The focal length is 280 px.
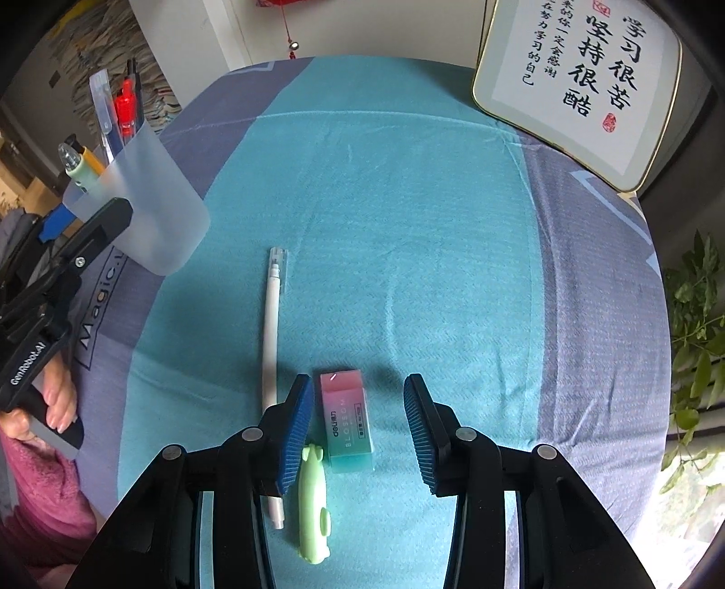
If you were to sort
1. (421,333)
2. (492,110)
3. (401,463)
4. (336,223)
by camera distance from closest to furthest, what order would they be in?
1. (401,463)
2. (421,333)
3. (336,223)
4. (492,110)

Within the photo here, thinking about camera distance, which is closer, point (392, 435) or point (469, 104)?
point (392, 435)

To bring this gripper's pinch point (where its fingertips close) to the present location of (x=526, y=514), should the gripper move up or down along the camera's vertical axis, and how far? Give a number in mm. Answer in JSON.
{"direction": "down", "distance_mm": 18}

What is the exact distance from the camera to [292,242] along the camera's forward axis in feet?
0.543

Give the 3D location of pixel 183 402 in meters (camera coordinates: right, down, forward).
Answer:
(-0.106, 0.055, 0.136)

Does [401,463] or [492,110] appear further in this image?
[492,110]

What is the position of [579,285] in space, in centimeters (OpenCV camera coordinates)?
(14.4, -1.6, 14.2)

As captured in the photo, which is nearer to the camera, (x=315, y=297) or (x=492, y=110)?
(x=315, y=297)

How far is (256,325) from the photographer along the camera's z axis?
149 millimetres

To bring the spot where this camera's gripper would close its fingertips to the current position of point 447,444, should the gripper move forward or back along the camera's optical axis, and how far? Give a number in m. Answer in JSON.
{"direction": "back", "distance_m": 0.059}

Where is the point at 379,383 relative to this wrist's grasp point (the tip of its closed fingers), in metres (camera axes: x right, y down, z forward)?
(0.008, 0.000, 0.005)

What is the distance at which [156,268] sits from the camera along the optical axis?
0.514 feet

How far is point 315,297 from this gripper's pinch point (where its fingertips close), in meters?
0.055

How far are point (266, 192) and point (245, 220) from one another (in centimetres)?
2.7

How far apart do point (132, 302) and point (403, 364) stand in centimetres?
20.1

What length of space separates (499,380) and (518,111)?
241mm

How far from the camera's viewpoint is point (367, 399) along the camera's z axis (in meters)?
0.132

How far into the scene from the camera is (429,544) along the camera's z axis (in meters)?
0.103

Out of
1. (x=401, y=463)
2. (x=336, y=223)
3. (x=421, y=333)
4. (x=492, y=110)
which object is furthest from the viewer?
(x=492, y=110)

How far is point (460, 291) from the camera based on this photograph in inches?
5.80

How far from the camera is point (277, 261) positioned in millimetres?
159

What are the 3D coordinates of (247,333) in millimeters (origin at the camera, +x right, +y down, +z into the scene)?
(-63, 13, 148)

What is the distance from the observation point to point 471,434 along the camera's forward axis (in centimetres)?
7.4

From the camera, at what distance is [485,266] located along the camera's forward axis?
0.151m

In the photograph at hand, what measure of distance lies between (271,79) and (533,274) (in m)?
0.375

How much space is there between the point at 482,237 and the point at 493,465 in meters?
0.137

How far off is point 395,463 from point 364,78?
0.360 m
